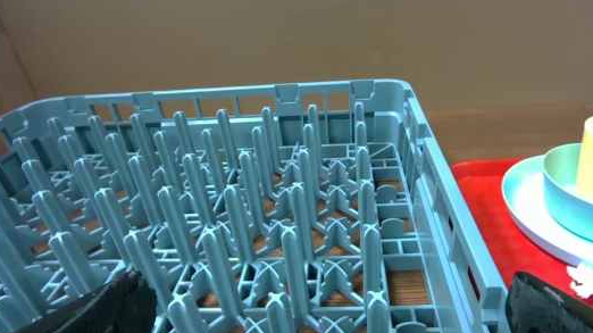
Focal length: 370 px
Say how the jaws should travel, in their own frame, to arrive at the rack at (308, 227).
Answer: Left by 1.8 cm; down by 10.8 cm; forward by 17.4 cm
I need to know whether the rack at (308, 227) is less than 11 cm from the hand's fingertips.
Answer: Nope
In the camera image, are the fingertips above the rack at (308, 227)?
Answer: Nope
